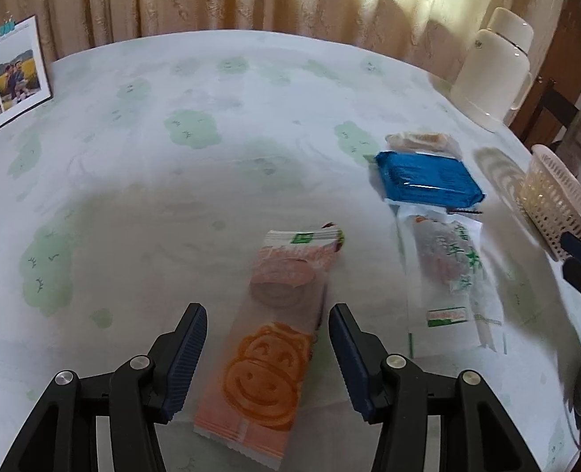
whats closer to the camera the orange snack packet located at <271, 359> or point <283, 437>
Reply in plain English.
In the depth comparison of the orange snack packet located at <271, 359> and point <283, 437>, the closer one is point <283, 437>.
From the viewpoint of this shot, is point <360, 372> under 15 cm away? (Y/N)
Y.
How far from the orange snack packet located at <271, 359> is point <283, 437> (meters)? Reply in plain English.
The straight-line distance between point <283, 437> and the orange snack packet located at <271, 359> is 0.036 m.
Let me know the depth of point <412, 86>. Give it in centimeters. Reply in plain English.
Relative to the camera, point <412, 86> sits at a depth of 39.1 cm.
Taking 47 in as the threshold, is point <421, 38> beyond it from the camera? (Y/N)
N.
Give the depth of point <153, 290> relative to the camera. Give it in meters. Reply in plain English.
The depth of point <153, 290> is 0.130 m.
